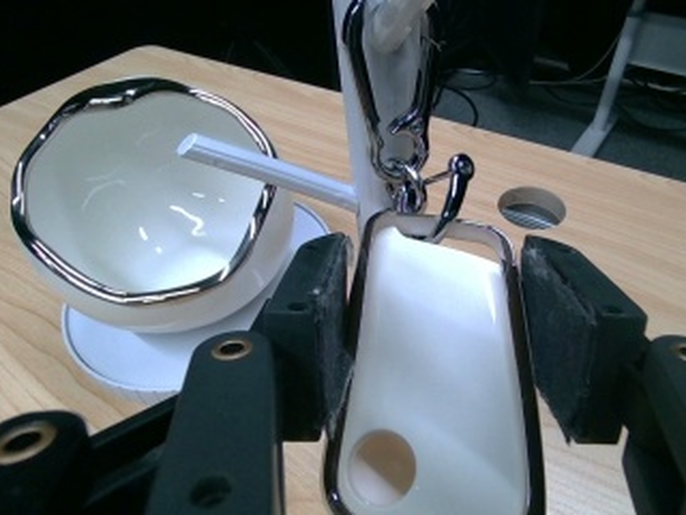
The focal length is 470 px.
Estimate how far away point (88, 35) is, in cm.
103.2
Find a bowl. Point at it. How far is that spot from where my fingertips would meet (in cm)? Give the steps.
Where the fingertips would meet: pixel (432, 284), depth: about 11.2 cm
Bowl: pixel (155, 232), depth: about 28.1 cm
Forward = object depth - fingertip depth = 28.1 - 11.2 = 16.9 cm
Right of the fingertips: about -15.4 cm
Down from the fingertips: about -2.1 cm
Straight-line distance = sqrt(forward^2 + right^2 + down^2) = sqrt(16.9^2 + (-15.4)^2 + (-2.1)^2) = 23.0 cm
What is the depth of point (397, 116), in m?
0.118
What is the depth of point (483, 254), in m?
0.101
